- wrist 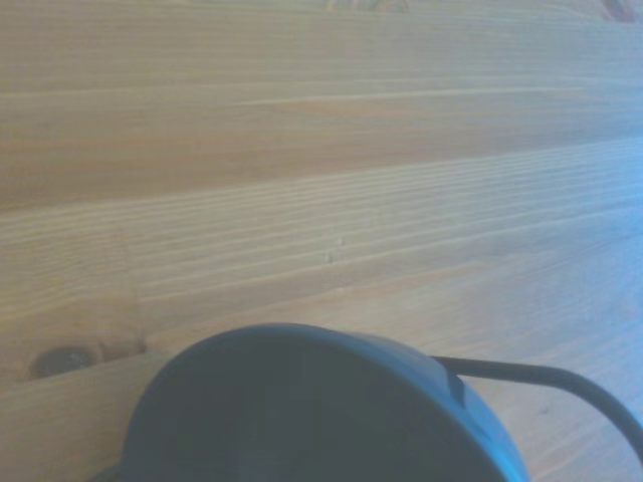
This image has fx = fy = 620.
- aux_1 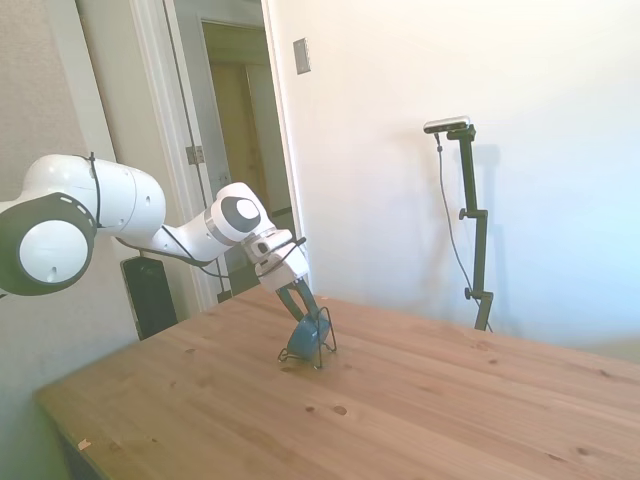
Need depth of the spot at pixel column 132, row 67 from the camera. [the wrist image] roughly 0.248 meters
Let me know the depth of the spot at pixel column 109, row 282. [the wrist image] roughly 0.223 meters
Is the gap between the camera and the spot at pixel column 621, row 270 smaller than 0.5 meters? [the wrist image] yes
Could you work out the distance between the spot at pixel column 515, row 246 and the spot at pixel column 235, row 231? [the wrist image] roughly 0.151 meters
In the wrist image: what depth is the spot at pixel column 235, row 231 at roughly 0.250 meters
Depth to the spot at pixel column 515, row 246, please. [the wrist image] roughly 0.319 meters
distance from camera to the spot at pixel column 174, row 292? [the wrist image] roughly 0.233 meters
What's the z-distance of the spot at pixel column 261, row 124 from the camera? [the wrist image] roughly 0.268 meters
